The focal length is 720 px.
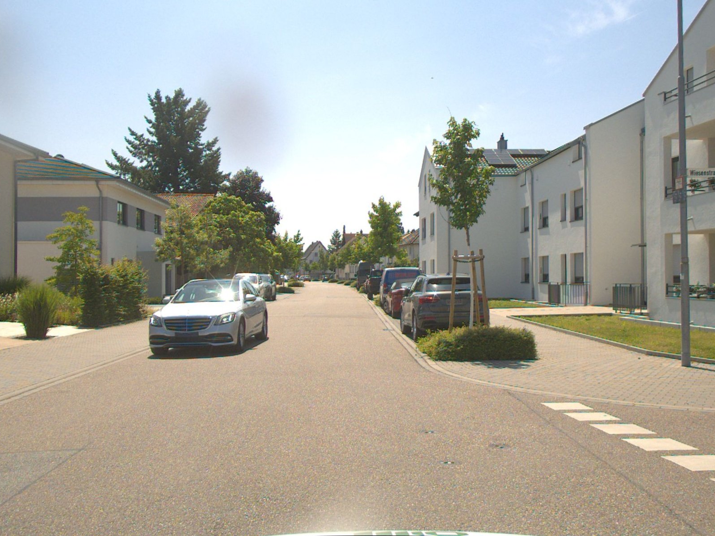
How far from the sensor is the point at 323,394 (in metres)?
9.43

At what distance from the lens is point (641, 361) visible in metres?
12.6

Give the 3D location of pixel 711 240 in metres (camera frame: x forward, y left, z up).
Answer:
(22.41, -11.11, 0.82)

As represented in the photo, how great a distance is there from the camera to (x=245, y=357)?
46.7 ft

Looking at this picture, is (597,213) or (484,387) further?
(597,213)

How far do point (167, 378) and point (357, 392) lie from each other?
344cm

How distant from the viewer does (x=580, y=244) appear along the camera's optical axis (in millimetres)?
33071

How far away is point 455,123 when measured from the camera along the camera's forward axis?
48.5 feet

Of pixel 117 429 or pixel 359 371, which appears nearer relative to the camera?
pixel 117 429

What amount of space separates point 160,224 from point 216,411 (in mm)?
44907

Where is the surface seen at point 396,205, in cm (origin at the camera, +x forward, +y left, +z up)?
(3934, -214, 324)

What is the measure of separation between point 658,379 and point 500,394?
110 inches

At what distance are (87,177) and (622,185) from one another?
27056 millimetres

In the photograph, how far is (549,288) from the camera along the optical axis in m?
33.1

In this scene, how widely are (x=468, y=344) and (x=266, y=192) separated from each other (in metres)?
68.1

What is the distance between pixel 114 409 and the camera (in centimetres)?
867

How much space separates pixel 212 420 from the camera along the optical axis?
24.9 ft

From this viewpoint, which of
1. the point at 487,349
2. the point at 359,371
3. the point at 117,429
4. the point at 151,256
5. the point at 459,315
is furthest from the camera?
the point at 151,256

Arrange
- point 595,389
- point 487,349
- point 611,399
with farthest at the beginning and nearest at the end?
point 487,349, point 595,389, point 611,399

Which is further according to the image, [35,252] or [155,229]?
[155,229]

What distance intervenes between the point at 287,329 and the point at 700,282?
43.2 ft

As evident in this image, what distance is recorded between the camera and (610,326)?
20.2 m

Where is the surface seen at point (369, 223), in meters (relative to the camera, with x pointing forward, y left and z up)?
(38.83, -0.64, 2.31)
